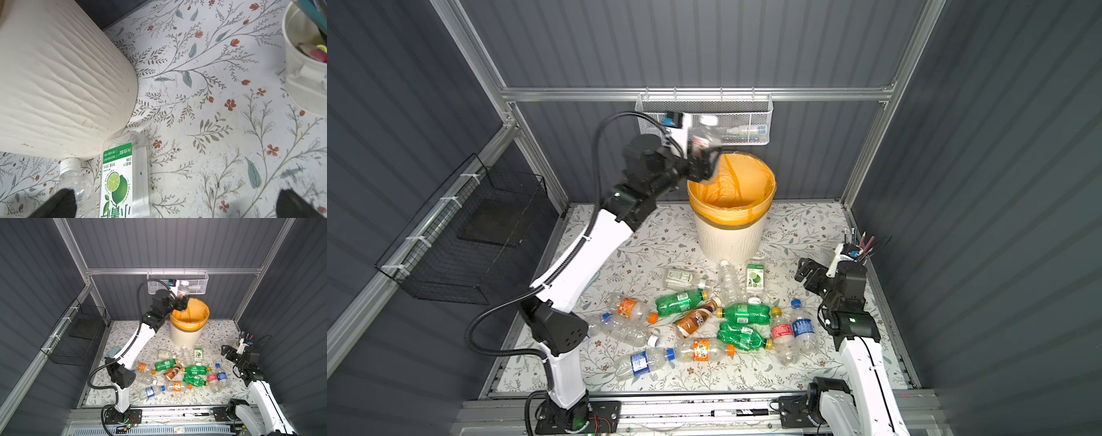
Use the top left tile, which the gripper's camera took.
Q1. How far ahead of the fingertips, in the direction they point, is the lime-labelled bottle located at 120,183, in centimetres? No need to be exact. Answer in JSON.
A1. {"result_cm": 13}

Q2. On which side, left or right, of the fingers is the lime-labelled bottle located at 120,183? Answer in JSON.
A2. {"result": "left"}

